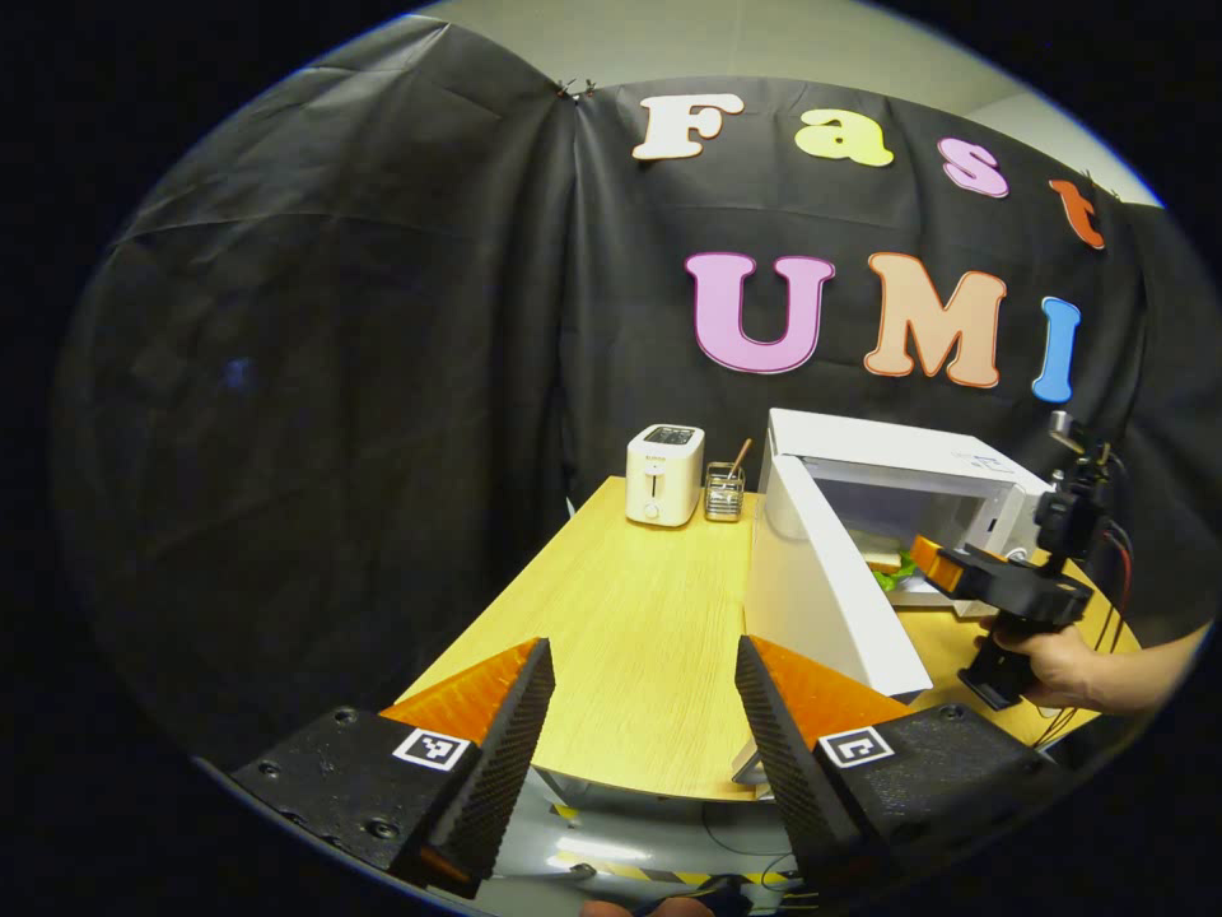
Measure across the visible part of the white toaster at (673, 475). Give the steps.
Physical size: about 12.8 cm
Edges: (625, 472), (700, 478)
Size in pixels = sqrt((700 - 625)^2 + (478 - 472)^2) = 75 px
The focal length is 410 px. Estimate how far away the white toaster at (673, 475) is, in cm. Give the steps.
Depth = focal length * physical size / size in pixels = 410 * 12.8 / 75 = 70.0 cm
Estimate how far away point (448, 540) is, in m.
0.635
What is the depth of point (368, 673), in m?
0.450
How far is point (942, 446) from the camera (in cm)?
49.3
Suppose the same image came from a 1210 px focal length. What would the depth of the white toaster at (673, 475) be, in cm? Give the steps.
Depth = focal length * physical size / size in pixels = 1210 * 12.8 / 75 = 206.5 cm
